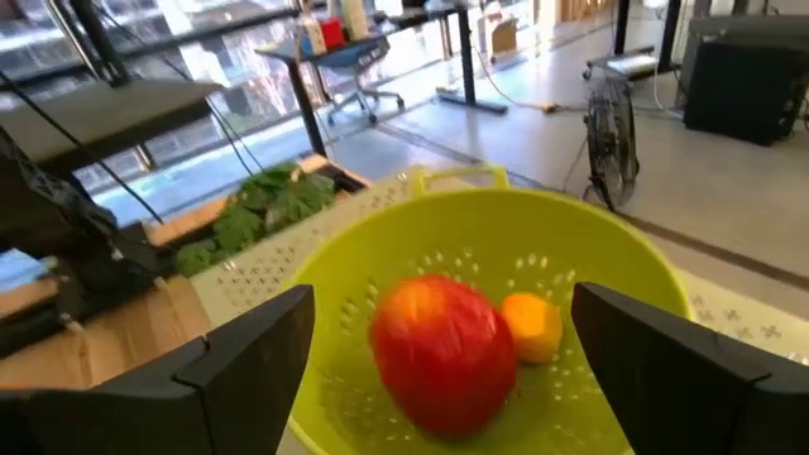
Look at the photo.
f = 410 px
Question: How should I move — left/right, up/down — so the gripper aims at the small orange fruit at pixel (531, 325)? (in meters) Return JSON. Use signs: + is right and up.
Answer: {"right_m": 0.042, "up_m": -0.049}

Question: Distance between end-effector fingertips and the red round fruit at pixel (441, 351)? (in meters) Return JSON.
Answer: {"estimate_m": 0.046}

Question: If the gripper moves 0.1 m in the direction it points, is it still short of the small orange fruit at pixel (531, 325), or not? Return JSON.
Answer: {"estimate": false}

